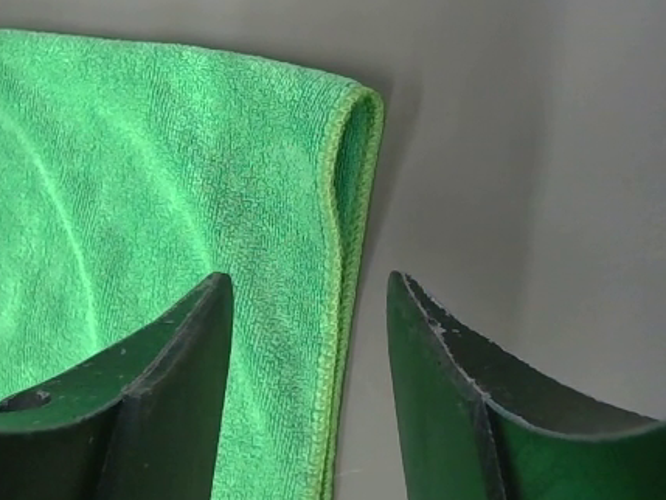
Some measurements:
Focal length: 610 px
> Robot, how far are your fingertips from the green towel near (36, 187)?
approximately 13.6 cm
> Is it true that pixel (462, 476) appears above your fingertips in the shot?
no
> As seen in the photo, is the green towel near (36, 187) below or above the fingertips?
above
